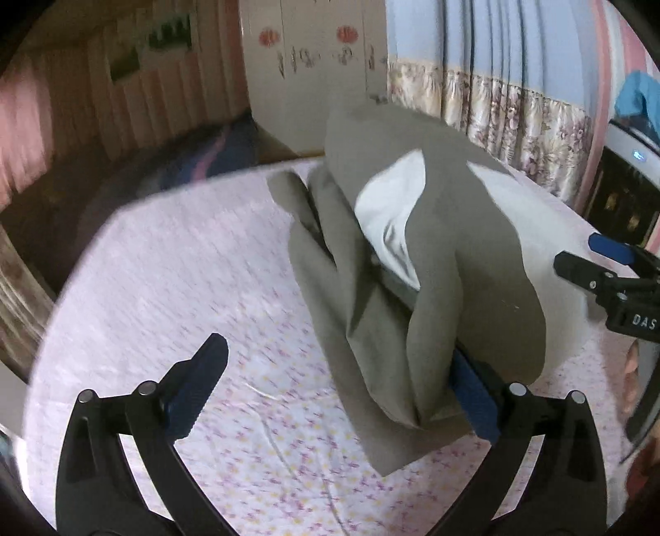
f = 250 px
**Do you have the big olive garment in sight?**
Yes.

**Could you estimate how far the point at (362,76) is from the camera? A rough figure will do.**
2.1 metres.

